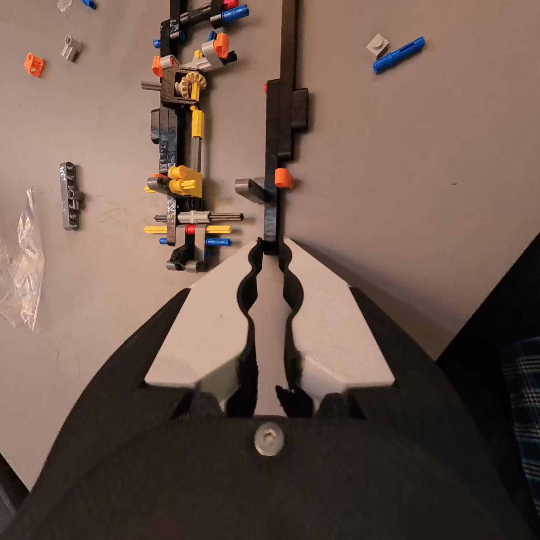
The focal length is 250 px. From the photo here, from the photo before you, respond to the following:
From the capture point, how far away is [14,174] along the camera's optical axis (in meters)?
0.232

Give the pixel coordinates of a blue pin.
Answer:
(398, 55)

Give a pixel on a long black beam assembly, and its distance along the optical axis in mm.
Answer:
[284,114], 141 mm

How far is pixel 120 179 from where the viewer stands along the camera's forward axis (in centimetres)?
19.2

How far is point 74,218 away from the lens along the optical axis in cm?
20.5

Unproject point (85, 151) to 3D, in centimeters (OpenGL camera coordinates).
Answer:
(-15.1, 9.7, -20.2)

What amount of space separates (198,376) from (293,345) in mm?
27

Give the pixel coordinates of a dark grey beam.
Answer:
[70, 195]

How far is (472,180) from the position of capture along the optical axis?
4.75 inches

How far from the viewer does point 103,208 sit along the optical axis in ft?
0.653

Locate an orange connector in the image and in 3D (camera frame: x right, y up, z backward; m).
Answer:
[284,178], at (0.008, 0.051, -0.137)

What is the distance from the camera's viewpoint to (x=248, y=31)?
6.04 inches

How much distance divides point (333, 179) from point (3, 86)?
32.2 cm

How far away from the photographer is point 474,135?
119 millimetres

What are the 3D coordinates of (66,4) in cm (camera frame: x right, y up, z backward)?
(-16.6, 21.7, -20.0)

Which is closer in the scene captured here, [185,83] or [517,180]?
[517,180]

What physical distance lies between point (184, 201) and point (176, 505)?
163 millimetres

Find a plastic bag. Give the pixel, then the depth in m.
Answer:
(14, 258), 0.237 m

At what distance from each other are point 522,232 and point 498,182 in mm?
26

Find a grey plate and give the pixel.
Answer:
(377, 45)

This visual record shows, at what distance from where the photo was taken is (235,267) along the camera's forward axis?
106 mm

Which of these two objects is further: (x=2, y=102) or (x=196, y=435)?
(x=2, y=102)
